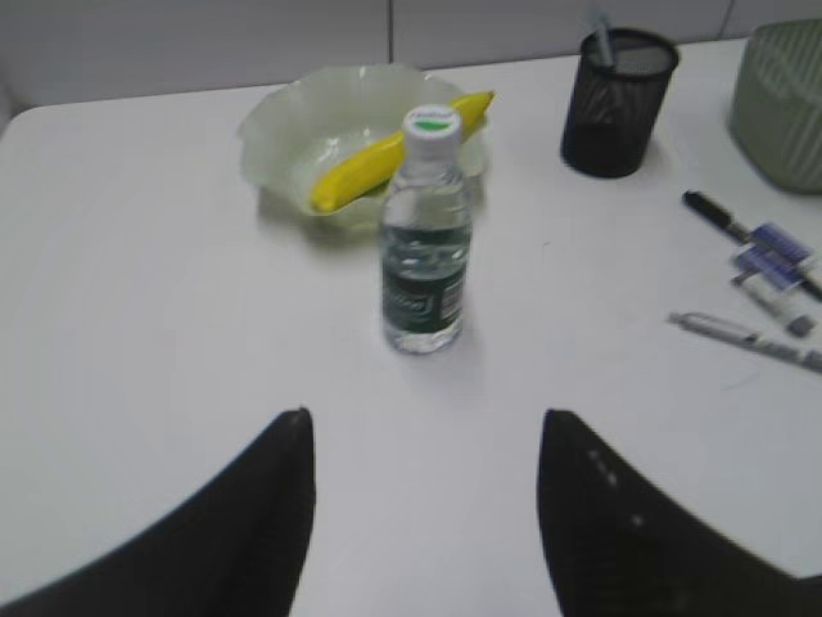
What is the lateral distance, with direction, from the gripper tips to the bottle?
=> 0.5 cm to the right
How much approach distance remains between the fingertips and the bottle?
A) 24.7 cm
B) 8.2 cm
C) 14.3 cm
D) 4.8 cm
=> A
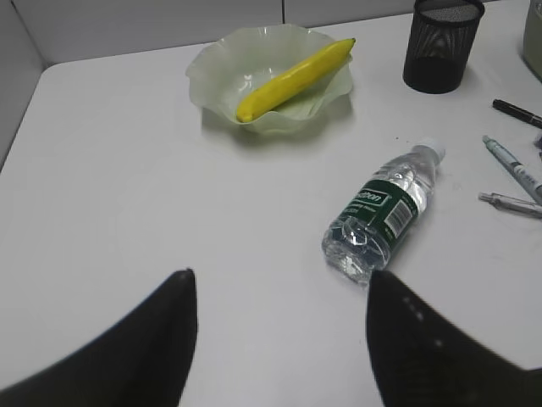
What is the lateral distance, with direction, from the gripper tips to the bottle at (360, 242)?
A) 6.7 cm to the right
B) 6.7 cm to the left
=> A
How much approach distance remains between the fingertips and the bottle?
A) 13.2 cm
B) 28.4 cm
C) 19.4 cm
=> C
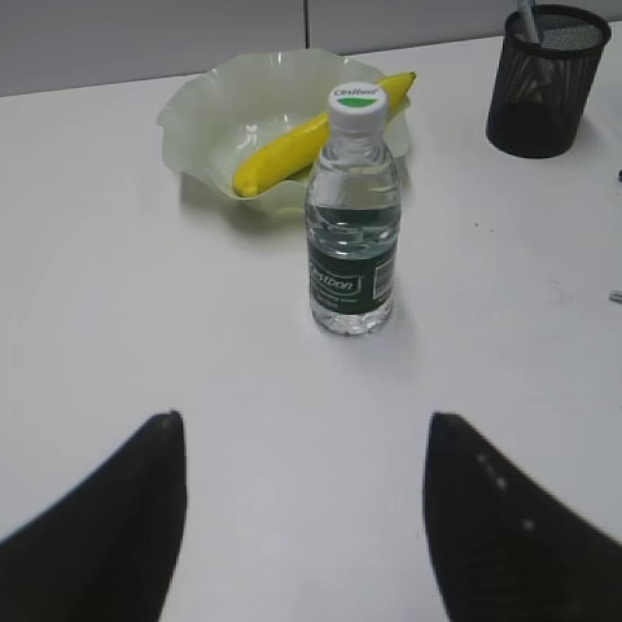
What is the lateral distance, with direction, from the gripper tips to the bottle?
A) 3.2 cm to the right
B) 3.2 cm to the left
=> A
How much approach distance remains between the fingertips and the bottle?
A) 15.9 cm
B) 60.5 cm
C) 24.8 cm
D) 38.7 cm
=> C
